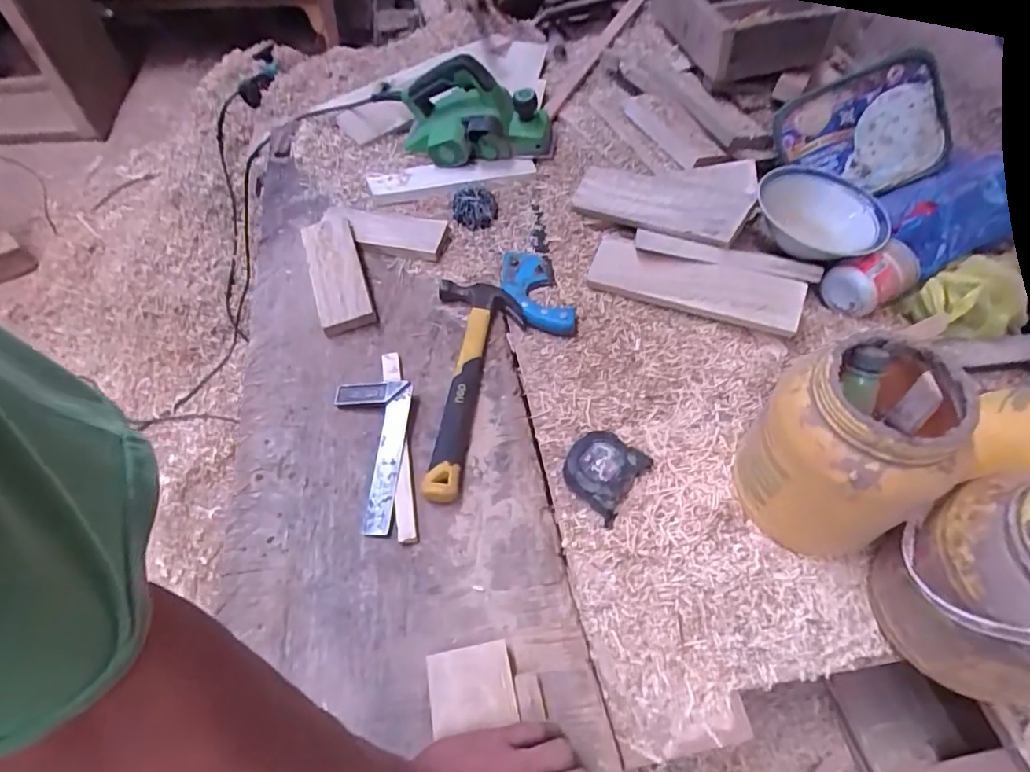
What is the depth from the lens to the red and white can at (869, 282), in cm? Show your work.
Edges: (823, 303), (918, 259)
Real size parallel to the image plane ≈ 13.6 cm
Apparent size = √((918 − 823)² + (303 − 259)²) = 105 px
Focal length ≈ 530 px
Distance = focal length × real size ÷ apparent size = 530 × 13.6 ÷ 105 = 68.6 cm
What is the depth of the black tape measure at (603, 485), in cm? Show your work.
Edges: (652, 459), (605, 527)
Real size parallel to the image plane ≈ 9.6 cm
Apparent size = √((652 − 605)² + (527 − 459)²) = 83 px
Distance = focal length × real size ÷ apparent size = 530 × 9.6 ÷ 83 = 61.3 cm
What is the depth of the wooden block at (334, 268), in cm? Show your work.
Edges: (322, 217), (355, 329)
Real size parallel to the image plane ≈ 16.3 cm
Apparent size = √((355 − 322)² + (329 − 217)²) = 117 px
Distance = focal length × real size ÷ apparent size = 530 × 16.3 ÷ 117 = 73.8 cm
